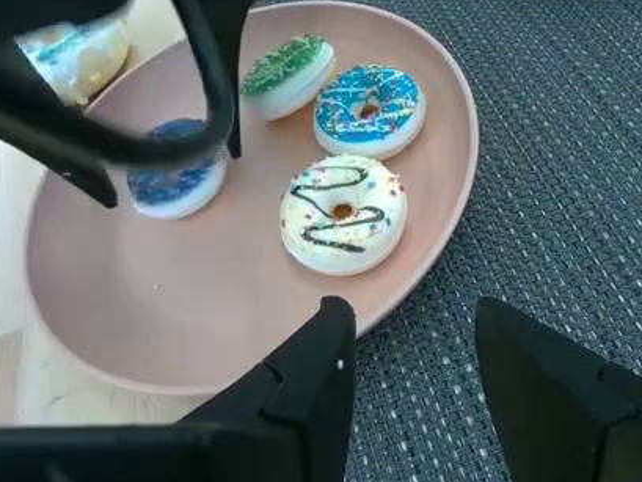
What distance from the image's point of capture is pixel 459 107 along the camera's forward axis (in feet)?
0.647

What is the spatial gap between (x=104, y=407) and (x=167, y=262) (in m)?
0.060

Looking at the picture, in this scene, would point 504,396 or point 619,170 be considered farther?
point 619,170

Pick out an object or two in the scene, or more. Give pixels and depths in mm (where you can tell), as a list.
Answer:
- dark blue donut [178,179]
- pink plate [68,305]: 210 mm

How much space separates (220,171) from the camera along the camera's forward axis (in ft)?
0.756

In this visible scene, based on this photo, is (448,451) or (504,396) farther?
(448,451)

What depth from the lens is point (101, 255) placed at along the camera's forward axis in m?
0.230

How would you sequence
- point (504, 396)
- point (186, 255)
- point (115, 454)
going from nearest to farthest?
point (115, 454)
point (504, 396)
point (186, 255)

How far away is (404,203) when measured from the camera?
0.189 m

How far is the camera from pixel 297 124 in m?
0.243

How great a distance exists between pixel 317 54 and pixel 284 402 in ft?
0.633

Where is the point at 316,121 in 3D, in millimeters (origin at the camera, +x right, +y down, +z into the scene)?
(-2, -51, 220)

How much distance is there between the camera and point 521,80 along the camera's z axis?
0.226m

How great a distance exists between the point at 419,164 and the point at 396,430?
103mm

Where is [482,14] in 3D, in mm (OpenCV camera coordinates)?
(84, -118, 257)

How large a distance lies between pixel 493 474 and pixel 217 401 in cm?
11.6

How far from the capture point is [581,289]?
0.169 metres

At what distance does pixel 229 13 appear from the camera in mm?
189
